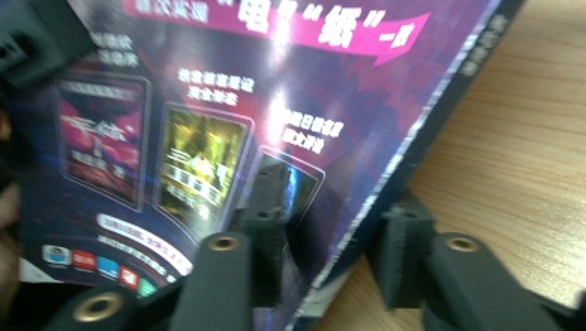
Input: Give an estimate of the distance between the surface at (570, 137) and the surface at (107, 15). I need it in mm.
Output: 182
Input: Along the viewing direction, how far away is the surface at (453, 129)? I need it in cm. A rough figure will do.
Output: 13
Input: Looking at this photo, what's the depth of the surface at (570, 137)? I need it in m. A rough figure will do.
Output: 0.10
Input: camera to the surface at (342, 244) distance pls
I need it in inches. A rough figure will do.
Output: 3
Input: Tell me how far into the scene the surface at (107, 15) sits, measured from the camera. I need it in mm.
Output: 142
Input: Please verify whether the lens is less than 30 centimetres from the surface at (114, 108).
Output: yes
